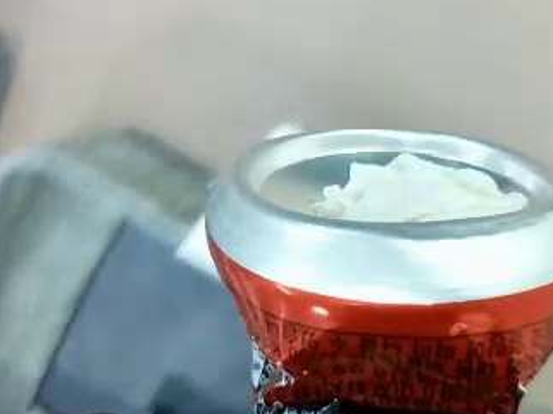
The additional distance from the camera to the basket at (12,247), beyond the dented red can at (391,333), is 0.216 m.
Of point (152,0) and point (476,411), the one with the larger depth is point (152,0).
Depth comparison of point (293,363) and point (167,109): the farther is point (167,109).
The distance from the camera to point (197,54) is 0.325 m.
Seen from the camera, point (138,133) lies at a depth of 0.337 m.
Point (242,401) has a depth from the camera of 0.350 m.
The direct distance between the basket at (12,247) and point (138,133) works out to 0.091 m.
